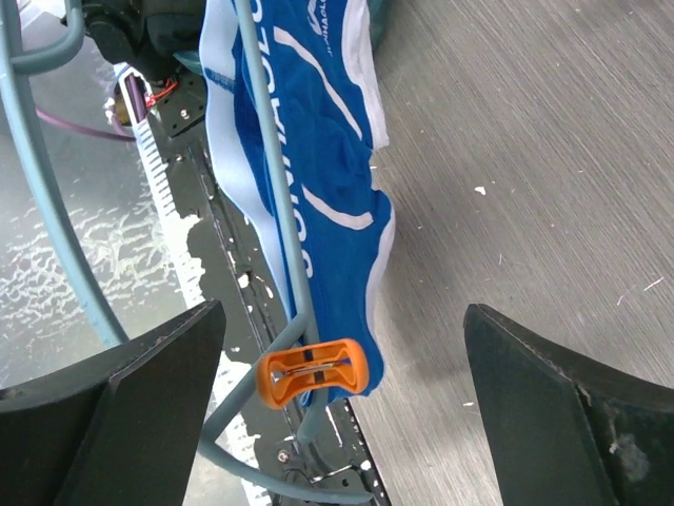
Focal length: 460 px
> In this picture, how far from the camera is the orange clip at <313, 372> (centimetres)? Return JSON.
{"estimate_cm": 15.9}
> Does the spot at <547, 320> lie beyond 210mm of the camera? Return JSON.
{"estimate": true}
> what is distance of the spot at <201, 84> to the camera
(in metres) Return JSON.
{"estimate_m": 0.545}
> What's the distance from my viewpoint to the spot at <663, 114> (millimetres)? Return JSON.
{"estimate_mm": 360}
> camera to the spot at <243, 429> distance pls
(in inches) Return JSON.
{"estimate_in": 17.5}
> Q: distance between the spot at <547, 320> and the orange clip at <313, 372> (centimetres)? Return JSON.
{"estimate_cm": 27.2}
